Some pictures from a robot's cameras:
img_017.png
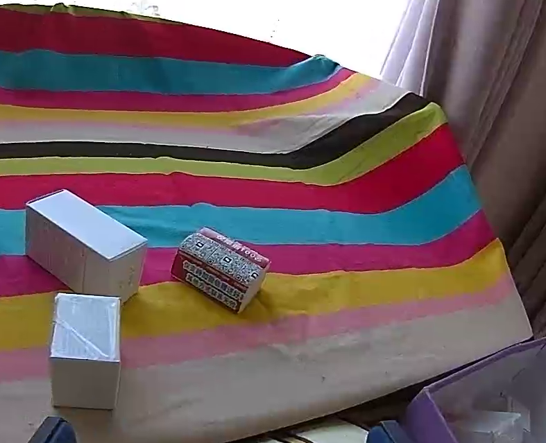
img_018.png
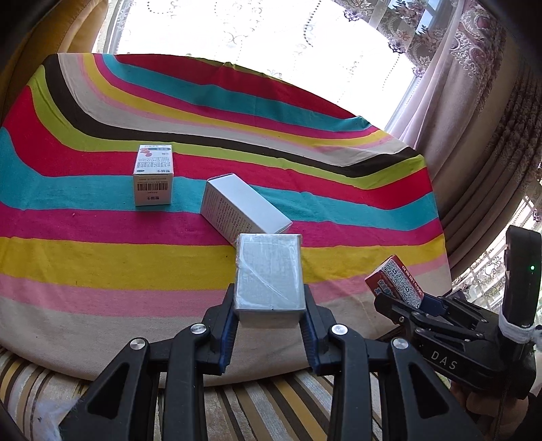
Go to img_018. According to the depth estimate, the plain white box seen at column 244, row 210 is 16.9 cm from the camera.
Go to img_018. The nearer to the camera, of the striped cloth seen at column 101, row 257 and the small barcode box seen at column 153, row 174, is the striped cloth.
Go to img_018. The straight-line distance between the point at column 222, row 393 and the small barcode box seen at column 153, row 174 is 18.7 cm.
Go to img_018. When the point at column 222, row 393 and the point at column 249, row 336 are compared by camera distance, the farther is the point at column 249, row 336.
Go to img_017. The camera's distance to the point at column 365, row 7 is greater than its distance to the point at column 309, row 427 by 52.6 cm.
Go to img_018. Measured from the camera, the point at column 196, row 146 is 30.6 cm away.
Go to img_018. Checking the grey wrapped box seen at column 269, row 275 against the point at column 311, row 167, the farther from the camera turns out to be the point at column 311, row 167.
